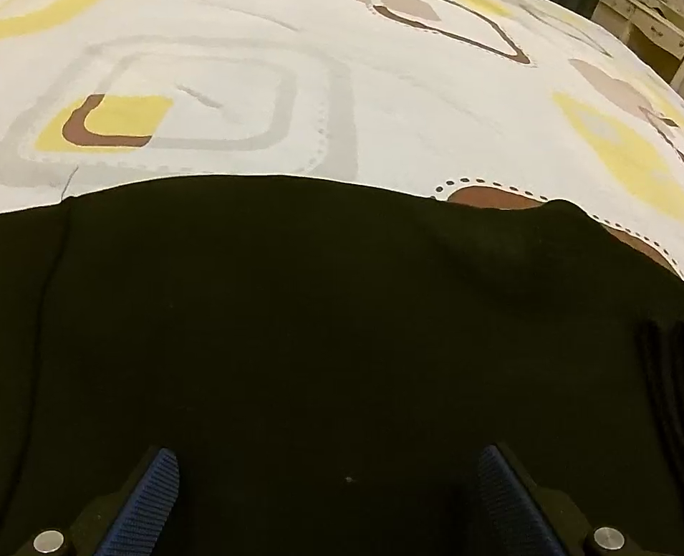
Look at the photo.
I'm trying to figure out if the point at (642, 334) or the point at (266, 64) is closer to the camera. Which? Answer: point at (642, 334)
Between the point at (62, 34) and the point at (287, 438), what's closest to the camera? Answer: point at (287, 438)
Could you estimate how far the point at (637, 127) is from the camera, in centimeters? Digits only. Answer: 50.4
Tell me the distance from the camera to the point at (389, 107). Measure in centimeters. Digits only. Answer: 31.9
